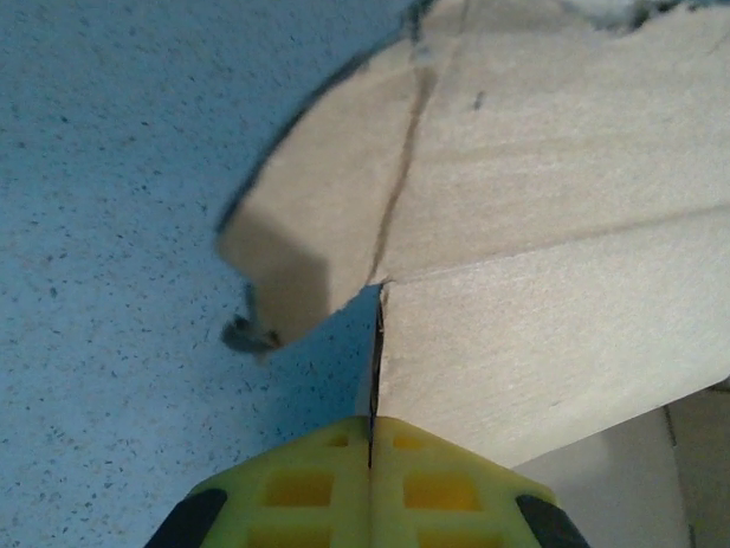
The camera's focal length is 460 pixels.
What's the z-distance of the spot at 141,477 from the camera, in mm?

about 249 mm

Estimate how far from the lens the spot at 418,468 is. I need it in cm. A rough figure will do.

about 7 cm

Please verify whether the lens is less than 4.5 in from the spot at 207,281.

no

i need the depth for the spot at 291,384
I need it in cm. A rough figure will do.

about 28 cm

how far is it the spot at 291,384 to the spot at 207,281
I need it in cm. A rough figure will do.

about 8 cm

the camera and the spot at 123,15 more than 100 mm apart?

yes

